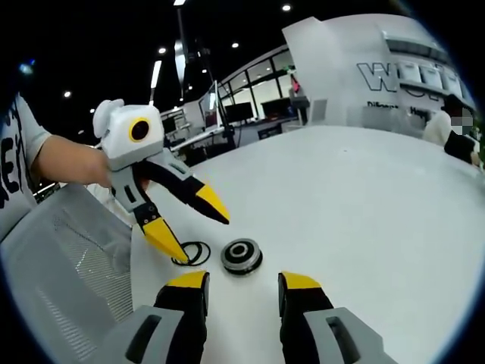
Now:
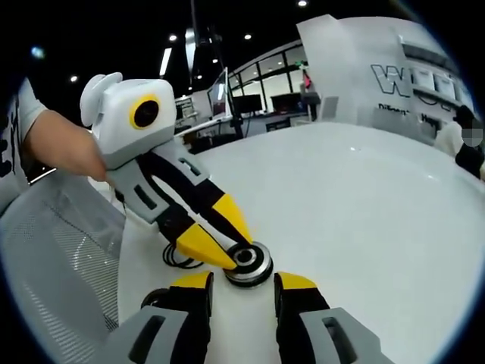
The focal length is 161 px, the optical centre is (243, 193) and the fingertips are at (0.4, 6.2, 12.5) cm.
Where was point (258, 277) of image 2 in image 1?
[250, 265]
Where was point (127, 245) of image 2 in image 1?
[136, 254]
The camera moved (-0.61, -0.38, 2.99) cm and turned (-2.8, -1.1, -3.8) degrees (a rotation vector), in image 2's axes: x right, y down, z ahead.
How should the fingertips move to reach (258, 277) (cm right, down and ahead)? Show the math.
In image 1: (250, 265)
Lens distortion: too large to triangulate
Depth by eye: about 11.2 cm
Right of the camera: about 1.1 cm
Down from the camera: about 6.5 cm
From the fingertips = (right, down, depth) - fingertips = (1.1, 6.5, 11.2) - (0.4, 6.2, 12.5) = (0.7, 0.3, -1.3) cm
Would the fingertips close on that exact spot? yes
